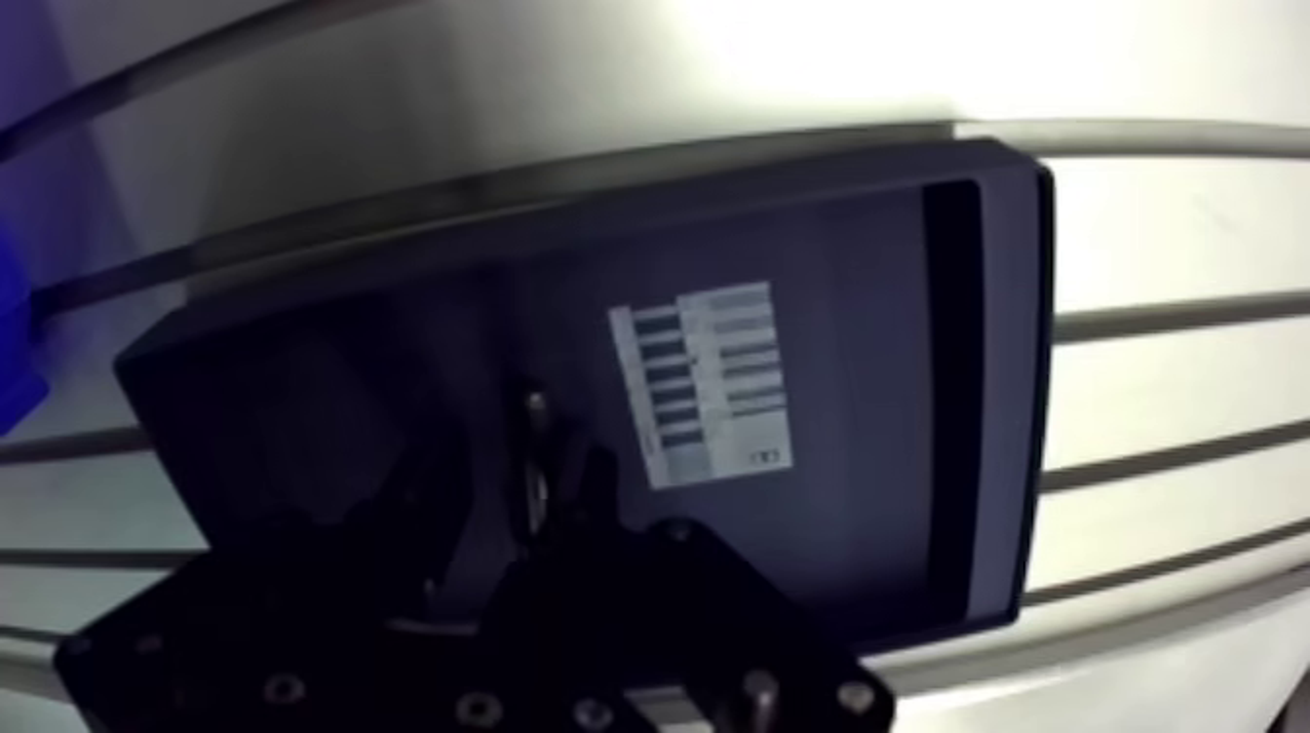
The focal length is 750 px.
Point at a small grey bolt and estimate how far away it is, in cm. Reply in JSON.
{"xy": [856, 696], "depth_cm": 8.9}
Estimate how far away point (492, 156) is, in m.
0.15
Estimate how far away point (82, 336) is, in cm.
17.7
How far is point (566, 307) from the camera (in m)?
0.16
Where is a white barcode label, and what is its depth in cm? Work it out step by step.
Pixel: (693, 342)
Endpoints: (631, 398), (782, 373)
Span in pixels = √((782 − 631)² + (398 − 373)²) = 153 px
True span ≈ 3.6 cm
Distance = focal length × true span / span in pixels = 750 × 3.6 / 153 = 17.6 cm
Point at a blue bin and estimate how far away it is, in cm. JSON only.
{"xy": [24, 388], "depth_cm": 16.0}
